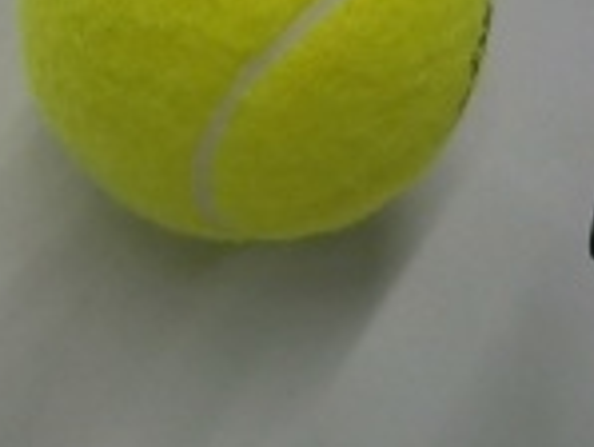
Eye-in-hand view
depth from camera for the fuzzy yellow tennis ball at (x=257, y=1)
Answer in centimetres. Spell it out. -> nine centimetres
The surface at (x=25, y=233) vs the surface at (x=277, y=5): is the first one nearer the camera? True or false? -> false
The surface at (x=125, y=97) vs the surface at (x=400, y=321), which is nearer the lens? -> the surface at (x=125, y=97)
